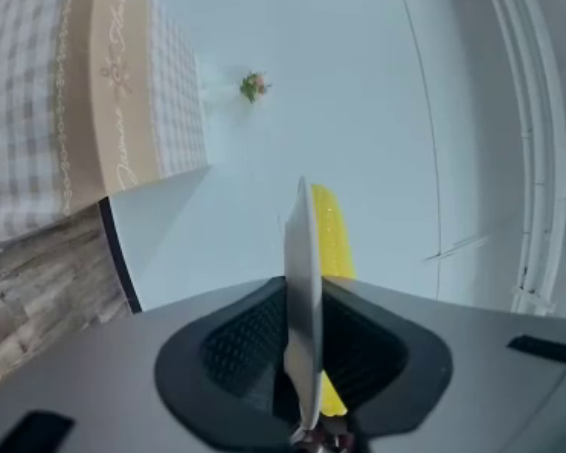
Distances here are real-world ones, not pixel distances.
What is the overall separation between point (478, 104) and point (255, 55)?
151.3cm

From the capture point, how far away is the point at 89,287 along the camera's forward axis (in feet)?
3.369

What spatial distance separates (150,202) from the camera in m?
1.165

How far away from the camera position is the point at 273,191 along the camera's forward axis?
1197mm

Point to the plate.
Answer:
(302,257)

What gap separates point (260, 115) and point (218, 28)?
1.796ft

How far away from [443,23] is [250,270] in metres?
2.012

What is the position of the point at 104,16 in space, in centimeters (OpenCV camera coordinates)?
(-34.7, -36.0, 24.5)

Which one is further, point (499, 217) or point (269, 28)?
point (499, 217)

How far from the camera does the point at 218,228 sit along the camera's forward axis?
1.239 m

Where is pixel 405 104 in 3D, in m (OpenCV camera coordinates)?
(0.708, -0.664, 1.083)

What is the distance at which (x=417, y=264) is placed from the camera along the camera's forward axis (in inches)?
55.34

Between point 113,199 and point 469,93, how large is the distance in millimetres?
2316

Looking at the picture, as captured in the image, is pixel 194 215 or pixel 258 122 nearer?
pixel 258 122

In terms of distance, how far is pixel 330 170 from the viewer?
1175mm

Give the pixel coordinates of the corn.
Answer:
(330, 229)

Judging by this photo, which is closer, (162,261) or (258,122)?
(258,122)

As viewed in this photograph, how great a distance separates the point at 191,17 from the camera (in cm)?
86.0

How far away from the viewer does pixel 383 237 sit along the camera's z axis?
1.318 meters
